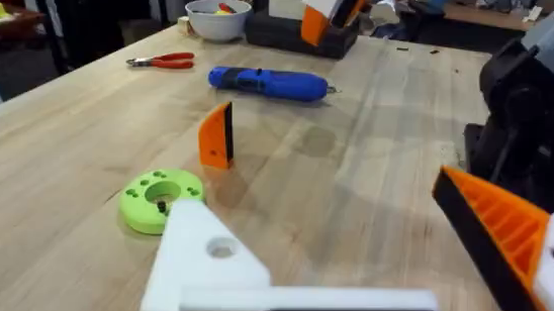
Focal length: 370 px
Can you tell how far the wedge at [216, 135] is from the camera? 443mm
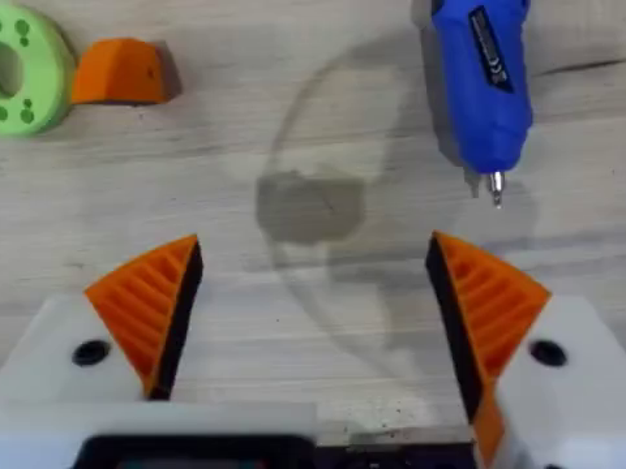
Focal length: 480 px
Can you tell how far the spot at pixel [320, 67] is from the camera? 320mm
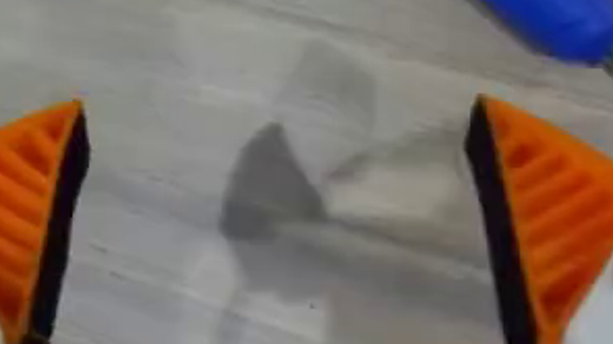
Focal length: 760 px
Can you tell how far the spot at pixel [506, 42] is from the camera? 366mm
